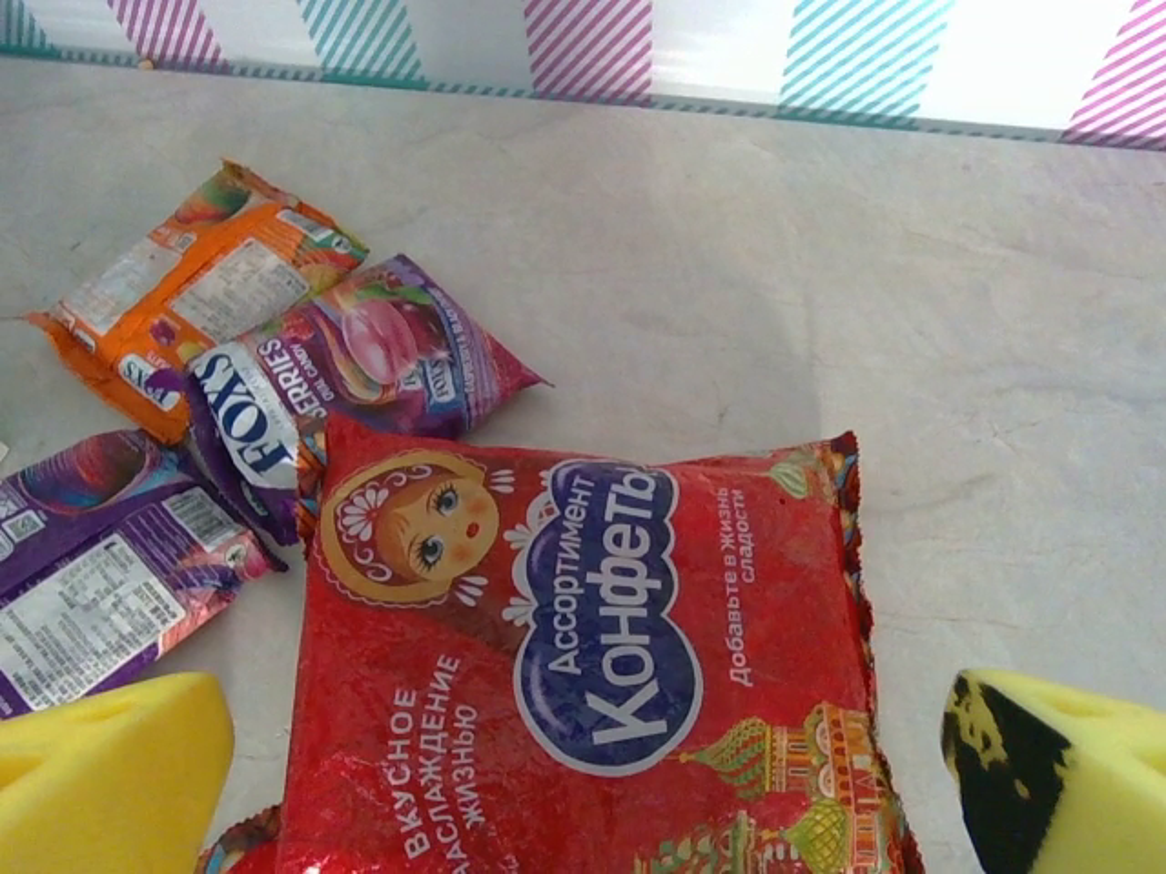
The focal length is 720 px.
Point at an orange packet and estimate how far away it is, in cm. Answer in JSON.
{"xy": [245, 250], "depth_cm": 39.9}
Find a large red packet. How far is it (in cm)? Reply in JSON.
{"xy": [576, 663], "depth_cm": 23.6}
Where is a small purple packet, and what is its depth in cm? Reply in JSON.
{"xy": [122, 556], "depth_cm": 29.9}
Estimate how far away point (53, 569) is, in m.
0.293
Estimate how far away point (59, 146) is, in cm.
52.3
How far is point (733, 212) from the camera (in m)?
0.426
